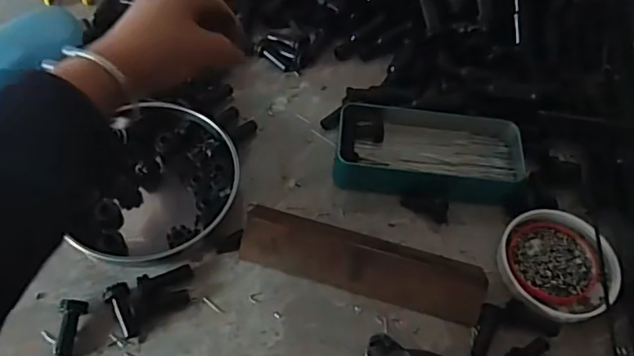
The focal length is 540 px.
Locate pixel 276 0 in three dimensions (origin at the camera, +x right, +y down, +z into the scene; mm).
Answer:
(-42, -182, 551)

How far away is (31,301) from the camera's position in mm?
382

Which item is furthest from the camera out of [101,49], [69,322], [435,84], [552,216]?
[435,84]

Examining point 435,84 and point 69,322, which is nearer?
point 69,322

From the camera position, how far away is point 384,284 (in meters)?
0.401

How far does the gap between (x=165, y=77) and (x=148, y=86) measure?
0.054ft

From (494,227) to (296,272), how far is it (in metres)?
0.168

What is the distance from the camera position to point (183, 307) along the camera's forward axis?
0.387 meters

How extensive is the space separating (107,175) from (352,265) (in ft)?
0.659

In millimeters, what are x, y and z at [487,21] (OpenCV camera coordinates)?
(166, -152, 523)

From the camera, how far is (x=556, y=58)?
1.707 feet

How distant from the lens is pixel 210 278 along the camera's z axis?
400mm

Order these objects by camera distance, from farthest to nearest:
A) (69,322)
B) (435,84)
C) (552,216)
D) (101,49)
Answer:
(435,84)
(552,216)
(69,322)
(101,49)

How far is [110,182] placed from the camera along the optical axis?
420 millimetres

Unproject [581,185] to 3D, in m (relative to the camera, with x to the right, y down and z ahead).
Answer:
(0.222, 0.006, 0.451)

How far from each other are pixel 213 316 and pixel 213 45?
0.651ft

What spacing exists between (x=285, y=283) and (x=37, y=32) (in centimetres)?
33.5

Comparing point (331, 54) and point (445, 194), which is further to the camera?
point (331, 54)

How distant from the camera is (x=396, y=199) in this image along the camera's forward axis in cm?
44.6

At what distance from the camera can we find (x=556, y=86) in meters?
0.503

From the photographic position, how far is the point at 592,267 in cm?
41.4

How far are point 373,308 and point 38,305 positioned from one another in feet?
0.790
